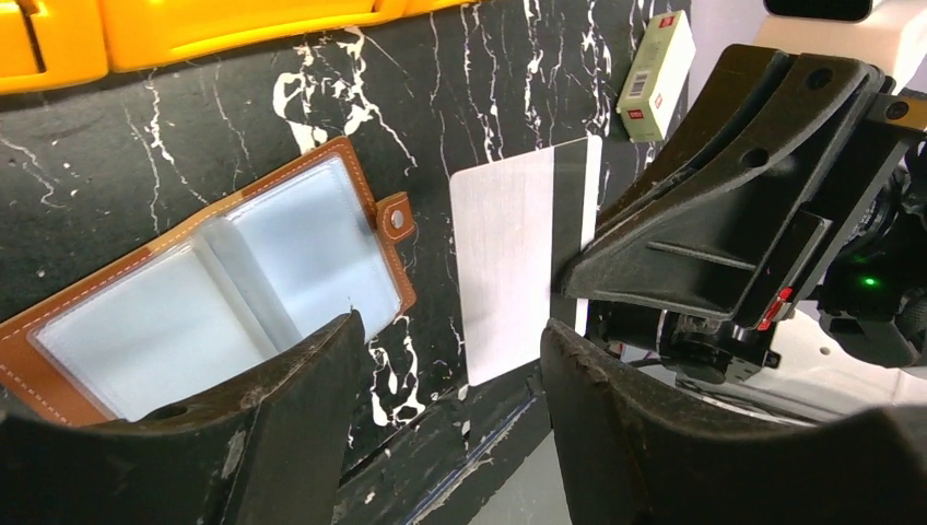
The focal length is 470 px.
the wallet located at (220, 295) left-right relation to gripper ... left
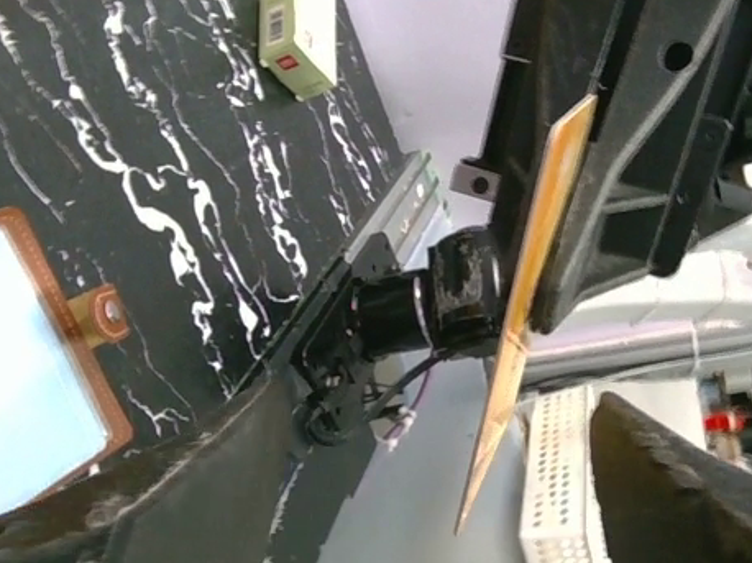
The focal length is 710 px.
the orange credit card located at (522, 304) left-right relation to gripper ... right
